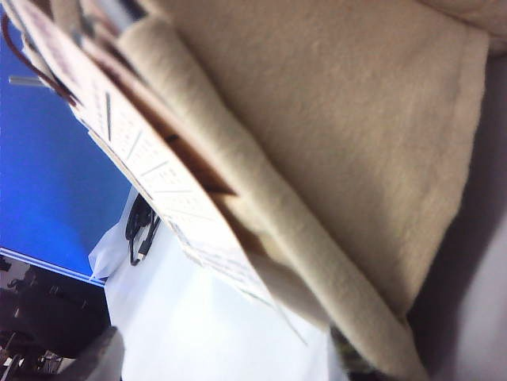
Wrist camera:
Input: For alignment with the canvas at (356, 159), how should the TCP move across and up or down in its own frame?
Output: right: 3.4cm, then up: 3.9cm
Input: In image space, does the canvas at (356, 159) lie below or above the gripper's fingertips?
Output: above
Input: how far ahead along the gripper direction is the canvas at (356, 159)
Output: 2.3cm
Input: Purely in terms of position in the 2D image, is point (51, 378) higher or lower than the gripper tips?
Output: lower
